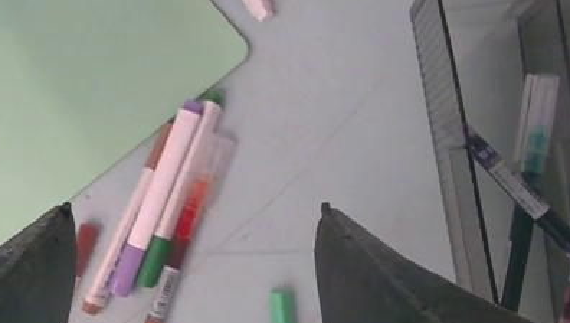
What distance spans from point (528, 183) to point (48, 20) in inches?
11.71

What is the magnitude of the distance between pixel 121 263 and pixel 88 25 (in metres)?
0.154

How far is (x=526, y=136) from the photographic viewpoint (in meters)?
0.319

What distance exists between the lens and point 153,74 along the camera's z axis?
383mm

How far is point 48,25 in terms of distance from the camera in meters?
0.387

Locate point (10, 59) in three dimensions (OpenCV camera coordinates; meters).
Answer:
(-0.179, -0.066, 0.383)

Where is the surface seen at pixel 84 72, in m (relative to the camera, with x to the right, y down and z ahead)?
(-0.129, -0.057, 0.383)

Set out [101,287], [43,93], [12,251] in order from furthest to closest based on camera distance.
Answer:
[43,93]
[101,287]
[12,251]

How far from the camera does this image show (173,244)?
14.24 inches

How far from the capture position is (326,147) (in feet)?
1.249

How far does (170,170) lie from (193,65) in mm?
70

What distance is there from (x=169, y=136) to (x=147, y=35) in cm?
7.0

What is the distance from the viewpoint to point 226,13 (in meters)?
0.392

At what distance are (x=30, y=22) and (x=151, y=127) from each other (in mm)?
109

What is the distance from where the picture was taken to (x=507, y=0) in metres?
0.359

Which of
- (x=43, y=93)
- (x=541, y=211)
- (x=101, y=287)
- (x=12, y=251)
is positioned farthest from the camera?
(x=43, y=93)

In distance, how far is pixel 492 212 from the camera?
12.95 inches

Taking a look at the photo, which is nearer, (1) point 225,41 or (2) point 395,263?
(2) point 395,263

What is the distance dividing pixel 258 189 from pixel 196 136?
0.161ft

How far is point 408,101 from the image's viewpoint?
38.7 cm

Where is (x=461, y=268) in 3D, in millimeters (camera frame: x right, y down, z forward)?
(80, 50, 304)

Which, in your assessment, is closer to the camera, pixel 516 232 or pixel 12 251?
pixel 12 251

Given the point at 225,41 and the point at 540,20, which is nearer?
the point at 540,20
